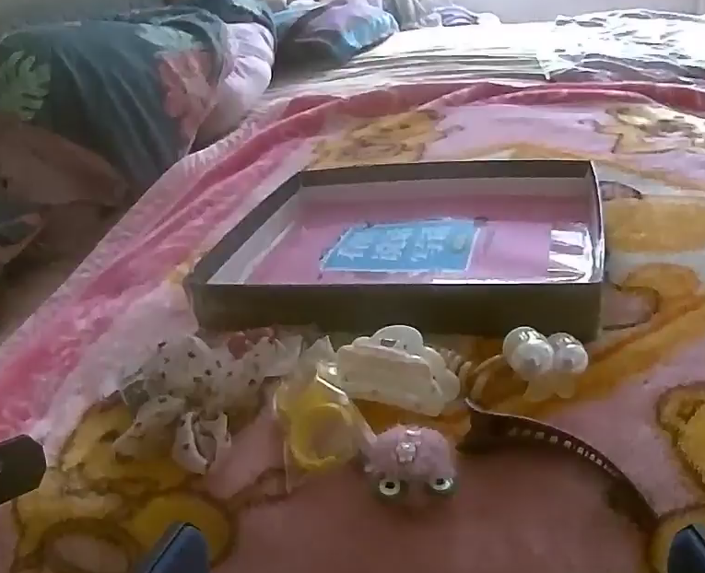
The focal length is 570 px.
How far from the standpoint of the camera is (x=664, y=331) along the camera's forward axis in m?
0.318

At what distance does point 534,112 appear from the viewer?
0.747 meters

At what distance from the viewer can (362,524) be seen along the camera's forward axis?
24.9cm

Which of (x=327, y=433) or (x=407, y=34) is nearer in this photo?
(x=327, y=433)

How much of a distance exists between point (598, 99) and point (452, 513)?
27.96 inches

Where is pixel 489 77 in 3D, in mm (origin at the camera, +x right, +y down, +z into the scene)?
(247, -406, 1013)

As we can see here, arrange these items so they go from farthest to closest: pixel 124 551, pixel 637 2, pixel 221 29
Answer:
1. pixel 637 2
2. pixel 221 29
3. pixel 124 551

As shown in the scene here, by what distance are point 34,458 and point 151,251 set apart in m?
0.485

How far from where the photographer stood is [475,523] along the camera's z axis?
0.235 metres

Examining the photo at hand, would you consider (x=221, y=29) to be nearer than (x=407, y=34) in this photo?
Yes

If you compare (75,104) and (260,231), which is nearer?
(260,231)

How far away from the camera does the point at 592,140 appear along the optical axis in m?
0.624

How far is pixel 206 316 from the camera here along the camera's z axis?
1.399 feet

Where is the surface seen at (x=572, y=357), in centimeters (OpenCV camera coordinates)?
(11.7, 3.7, 28.4)

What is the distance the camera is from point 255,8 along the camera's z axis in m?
1.282

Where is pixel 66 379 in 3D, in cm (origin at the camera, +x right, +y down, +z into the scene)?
(-24.5, 6.9, 43.3)

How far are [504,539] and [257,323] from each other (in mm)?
245

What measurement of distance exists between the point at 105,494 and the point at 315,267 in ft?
0.816

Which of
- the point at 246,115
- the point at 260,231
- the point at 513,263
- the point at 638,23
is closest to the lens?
the point at 513,263

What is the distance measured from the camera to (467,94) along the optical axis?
2.754 ft

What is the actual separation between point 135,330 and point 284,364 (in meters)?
0.186

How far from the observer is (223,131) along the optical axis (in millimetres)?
987

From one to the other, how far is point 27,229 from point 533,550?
2.243 feet
